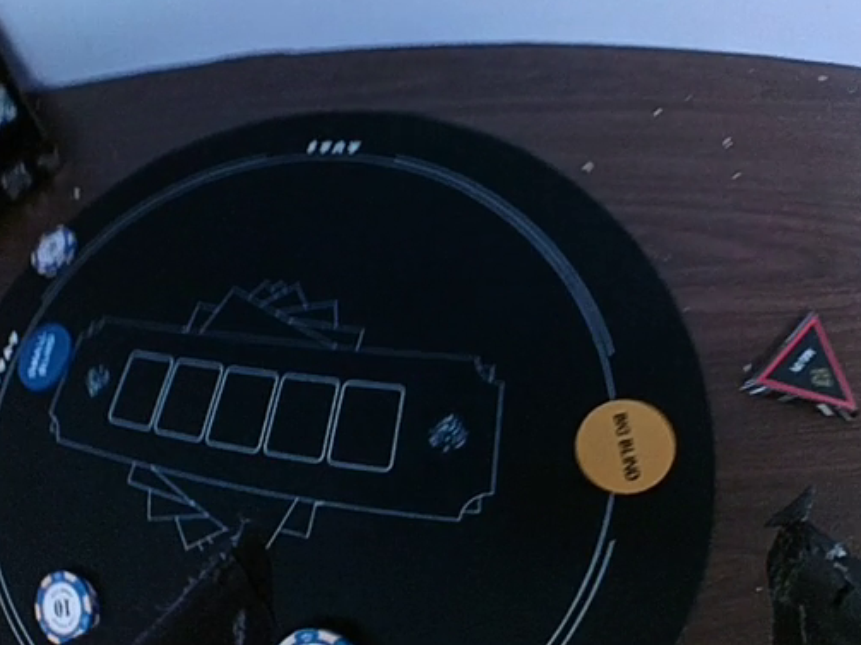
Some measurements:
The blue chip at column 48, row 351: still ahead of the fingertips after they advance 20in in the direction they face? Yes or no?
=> no
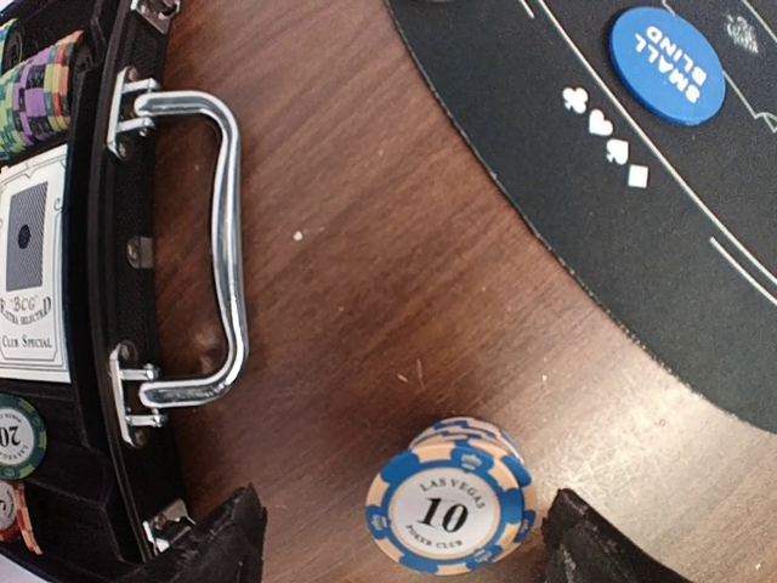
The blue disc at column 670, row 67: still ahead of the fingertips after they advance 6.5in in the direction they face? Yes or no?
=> no
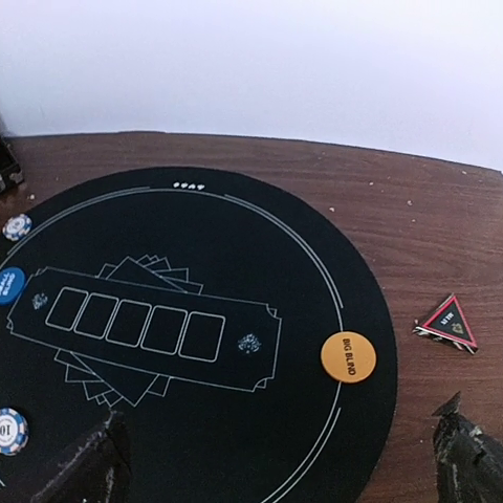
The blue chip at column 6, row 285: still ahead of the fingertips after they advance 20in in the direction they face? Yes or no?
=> no
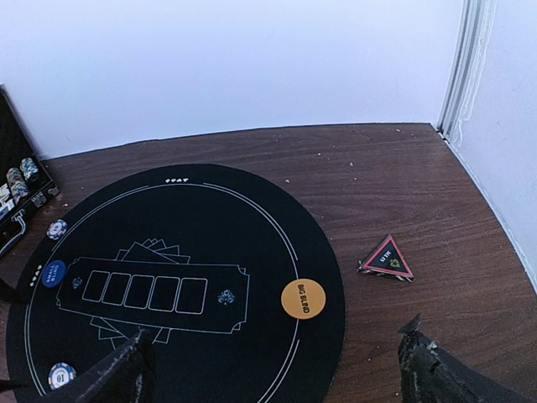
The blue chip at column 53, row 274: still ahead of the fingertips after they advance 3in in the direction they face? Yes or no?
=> yes
